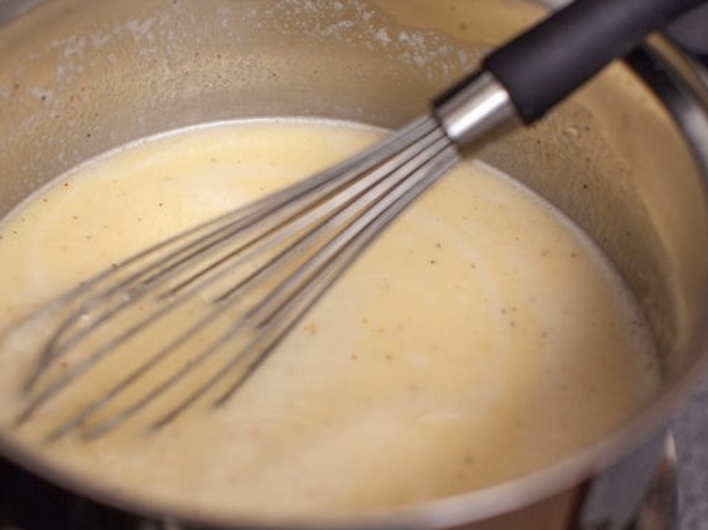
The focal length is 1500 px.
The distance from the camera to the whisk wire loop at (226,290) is 0.379 m.
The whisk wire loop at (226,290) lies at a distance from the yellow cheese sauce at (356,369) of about 0.040 m.
